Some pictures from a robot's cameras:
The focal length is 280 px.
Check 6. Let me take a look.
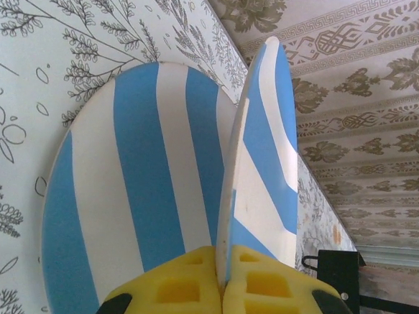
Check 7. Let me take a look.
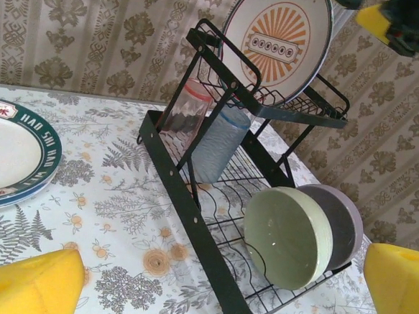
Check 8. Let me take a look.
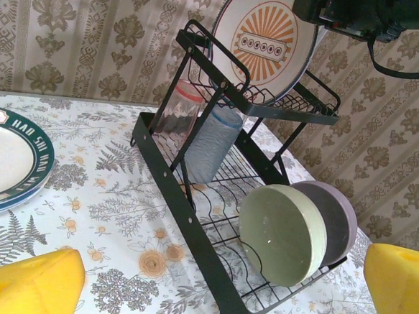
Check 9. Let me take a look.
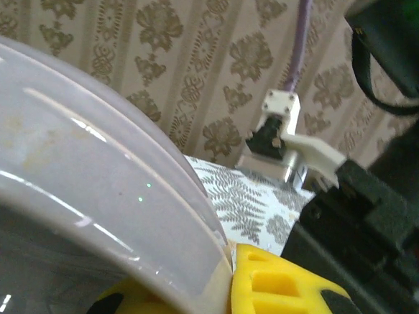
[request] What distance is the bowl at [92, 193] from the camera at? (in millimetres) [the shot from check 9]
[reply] 48
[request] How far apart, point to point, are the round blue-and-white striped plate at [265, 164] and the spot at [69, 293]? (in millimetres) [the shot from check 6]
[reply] 113
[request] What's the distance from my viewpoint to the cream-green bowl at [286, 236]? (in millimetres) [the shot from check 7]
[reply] 462
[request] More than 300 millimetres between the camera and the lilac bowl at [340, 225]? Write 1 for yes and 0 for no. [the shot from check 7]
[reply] 1
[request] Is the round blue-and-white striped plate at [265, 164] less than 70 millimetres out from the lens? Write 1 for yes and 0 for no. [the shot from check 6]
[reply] 0
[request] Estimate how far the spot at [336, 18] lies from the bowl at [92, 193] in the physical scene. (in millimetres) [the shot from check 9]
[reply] 449
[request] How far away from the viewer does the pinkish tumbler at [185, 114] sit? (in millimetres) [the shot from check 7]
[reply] 504
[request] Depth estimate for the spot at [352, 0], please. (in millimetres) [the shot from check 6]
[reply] 252
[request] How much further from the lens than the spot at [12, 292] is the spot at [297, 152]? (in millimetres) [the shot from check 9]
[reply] 51
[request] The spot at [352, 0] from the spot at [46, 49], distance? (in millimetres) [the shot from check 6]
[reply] 258
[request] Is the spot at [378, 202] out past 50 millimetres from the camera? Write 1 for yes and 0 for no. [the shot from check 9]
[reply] 1
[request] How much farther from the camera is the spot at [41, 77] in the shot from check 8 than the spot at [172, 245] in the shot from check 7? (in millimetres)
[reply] 133
